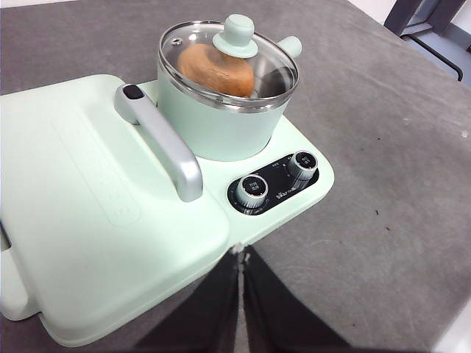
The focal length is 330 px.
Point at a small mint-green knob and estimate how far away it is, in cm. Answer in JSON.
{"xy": [234, 42], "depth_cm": 34.9}
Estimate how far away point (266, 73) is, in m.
0.406
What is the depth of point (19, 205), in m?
0.278
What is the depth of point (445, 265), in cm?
45.5
